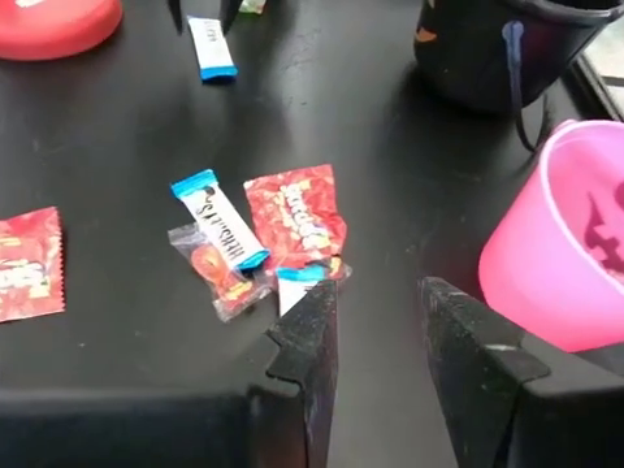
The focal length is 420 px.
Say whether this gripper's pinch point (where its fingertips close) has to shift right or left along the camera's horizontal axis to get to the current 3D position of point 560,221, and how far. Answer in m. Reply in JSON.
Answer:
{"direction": "right", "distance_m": 0.121}

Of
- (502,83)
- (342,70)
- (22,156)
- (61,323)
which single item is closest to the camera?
(61,323)

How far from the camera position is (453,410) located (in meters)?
0.084

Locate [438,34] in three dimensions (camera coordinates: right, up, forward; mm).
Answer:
(118, 185, 384)

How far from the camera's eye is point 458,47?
1.215 ft

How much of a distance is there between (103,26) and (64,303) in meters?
0.271

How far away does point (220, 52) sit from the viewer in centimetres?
41.3

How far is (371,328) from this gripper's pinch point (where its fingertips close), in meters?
0.201

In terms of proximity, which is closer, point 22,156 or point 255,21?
point 22,156

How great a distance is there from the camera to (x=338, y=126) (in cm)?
39.7

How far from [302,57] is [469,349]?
421 mm

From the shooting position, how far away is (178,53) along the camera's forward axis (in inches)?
16.41

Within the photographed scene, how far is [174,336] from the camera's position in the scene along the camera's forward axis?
0.281 m

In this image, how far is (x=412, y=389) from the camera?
283mm

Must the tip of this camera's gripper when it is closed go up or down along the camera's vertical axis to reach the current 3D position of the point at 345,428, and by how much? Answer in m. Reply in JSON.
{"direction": "down", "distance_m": 0.104}

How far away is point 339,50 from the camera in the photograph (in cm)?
45.7

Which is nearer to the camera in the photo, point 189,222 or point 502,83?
point 189,222

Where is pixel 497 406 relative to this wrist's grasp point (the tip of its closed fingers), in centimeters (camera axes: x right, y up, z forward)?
(1.3, -0.9, -4.3)

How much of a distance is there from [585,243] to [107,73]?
447 mm

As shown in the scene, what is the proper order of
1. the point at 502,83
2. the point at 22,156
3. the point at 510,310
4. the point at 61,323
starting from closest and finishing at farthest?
the point at 61,323 < the point at 510,310 < the point at 22,156 < the point at 502,83

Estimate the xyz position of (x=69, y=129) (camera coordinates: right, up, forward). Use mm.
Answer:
(-196, 85, 353)

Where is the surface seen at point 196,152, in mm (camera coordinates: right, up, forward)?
(-95, 68, 358)

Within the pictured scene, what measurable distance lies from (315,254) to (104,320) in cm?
14.6

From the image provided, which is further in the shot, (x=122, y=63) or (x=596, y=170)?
(x=122, y=63)

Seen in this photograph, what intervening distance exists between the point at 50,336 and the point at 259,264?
0.136 meters

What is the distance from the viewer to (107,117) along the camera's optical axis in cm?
36.5

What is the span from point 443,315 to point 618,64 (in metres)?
2.713
